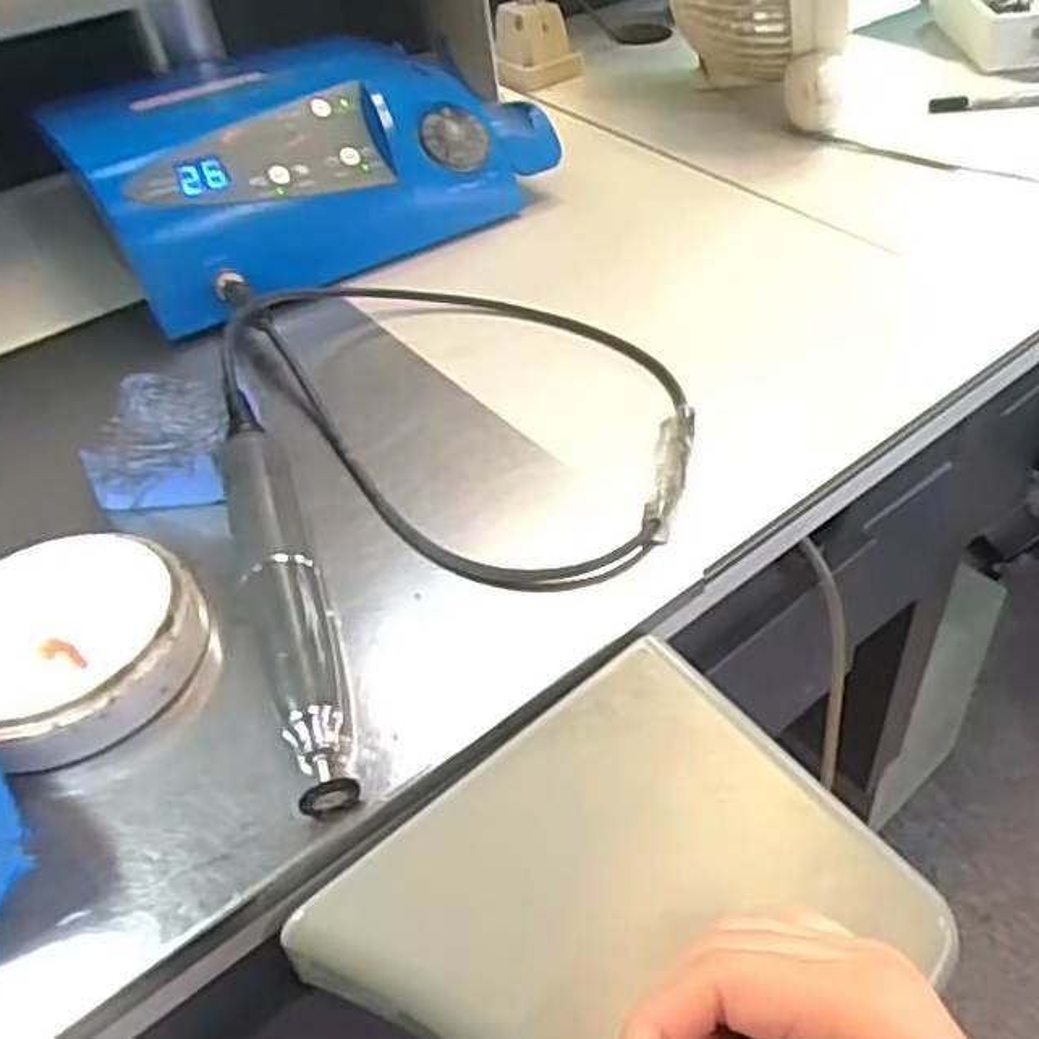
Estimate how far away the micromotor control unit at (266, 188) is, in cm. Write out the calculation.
Edge pixels: (124, 258), (537, 106)
Actual span: about 26.3 cm
Span in the image = sqrt((537 - 124)^2 + (258 - 106)^2) = 440 px
Focal length: about 930 px
Depth = focal length * actual span / span in the image = 930 * 26.3 / 440 = 55.6 cm
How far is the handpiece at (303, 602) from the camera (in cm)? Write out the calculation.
Edge pixels: (327, 286), (327, 818)
Actual span: about 23.3 cm
Span in the image = 818 - 286 = 532 px
Depth = focal length * actual span / span in the image = 930 * 23.3 / 532 = 40.7 cm
